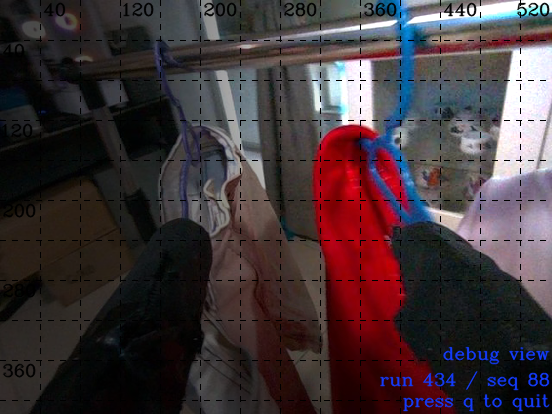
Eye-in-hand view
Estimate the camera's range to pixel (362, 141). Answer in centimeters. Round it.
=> Close to 23 cm.
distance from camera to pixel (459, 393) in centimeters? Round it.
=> About 7 cm from the camera.
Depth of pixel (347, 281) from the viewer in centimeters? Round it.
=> Looks like 23 cm.
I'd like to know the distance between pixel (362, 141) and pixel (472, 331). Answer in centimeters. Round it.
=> Best guess: 18 cm.
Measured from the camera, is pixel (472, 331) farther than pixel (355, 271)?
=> no
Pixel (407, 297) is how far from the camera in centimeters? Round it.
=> Roughly 9 cm from the viewpoint.
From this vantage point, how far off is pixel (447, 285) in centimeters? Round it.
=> 8 cm or so.
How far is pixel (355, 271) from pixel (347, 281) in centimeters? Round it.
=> Best guess: 1 cm.
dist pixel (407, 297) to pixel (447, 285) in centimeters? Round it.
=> About 2 cm.
